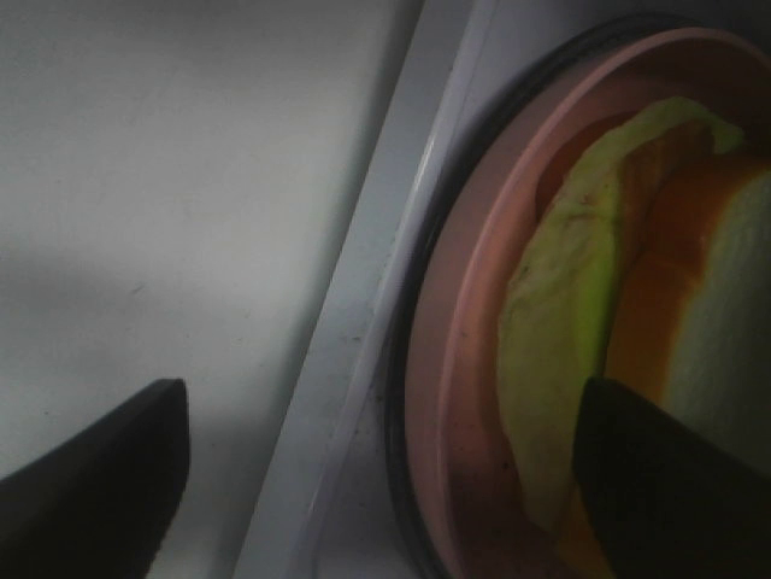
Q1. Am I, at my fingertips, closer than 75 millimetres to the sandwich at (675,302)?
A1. no

